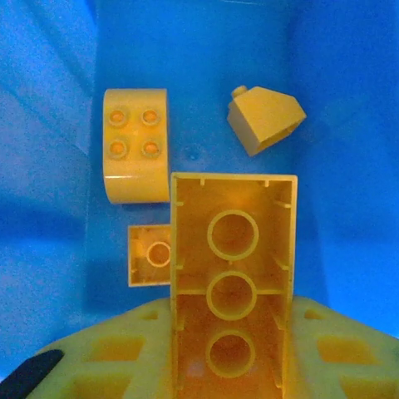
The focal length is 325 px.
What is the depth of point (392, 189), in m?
0.11
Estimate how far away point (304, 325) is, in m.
0.07
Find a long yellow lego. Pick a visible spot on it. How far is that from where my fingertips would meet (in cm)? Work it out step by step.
Where the fingertips would meet: at (229, 317), depth: about 9.3 cm
Long yellow lego: at (234, 283), depth: about 8.7 cm
Ahead = object depth - fingertip depth = 8.7 - 9.3 = -0.6 cm
Right of the fingertips: about 0.1 cm
Down from the fingertips: about -1.1 cm
Straight-line distance = sqrt(ahead^2 + right^2 + down^2) = sqrt((-0.6)^2 + 0.1^2 + (-1.1)^2) = 1.3 cm
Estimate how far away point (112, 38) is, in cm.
20.6
